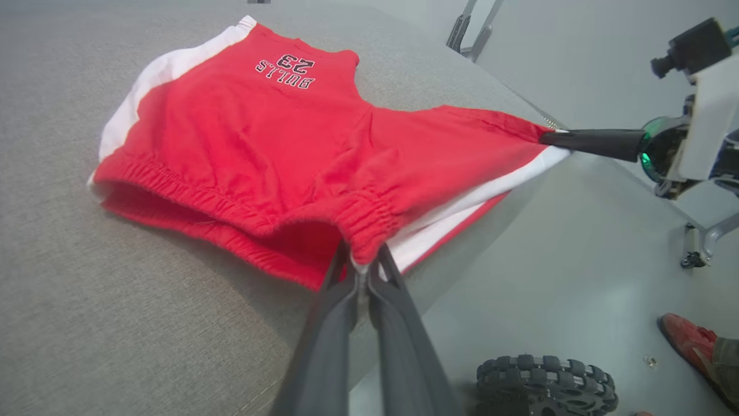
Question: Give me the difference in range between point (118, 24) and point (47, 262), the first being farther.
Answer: 18 cm

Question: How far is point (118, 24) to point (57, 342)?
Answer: 37 cm

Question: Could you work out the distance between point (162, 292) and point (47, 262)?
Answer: 6 cm

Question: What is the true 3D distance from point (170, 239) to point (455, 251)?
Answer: 23 cm

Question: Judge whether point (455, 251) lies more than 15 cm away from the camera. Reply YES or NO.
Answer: YES

